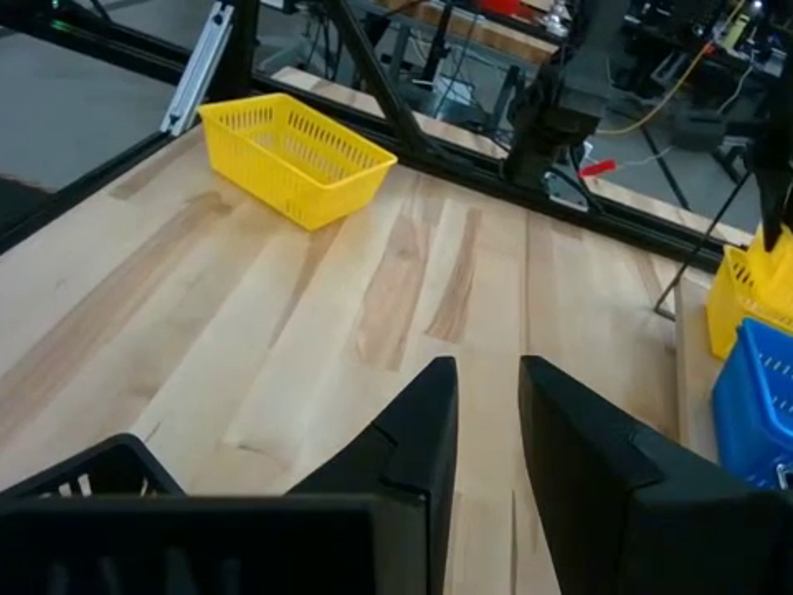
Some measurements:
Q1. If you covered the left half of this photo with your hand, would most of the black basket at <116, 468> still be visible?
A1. no

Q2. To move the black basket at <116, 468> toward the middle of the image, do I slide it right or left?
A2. right

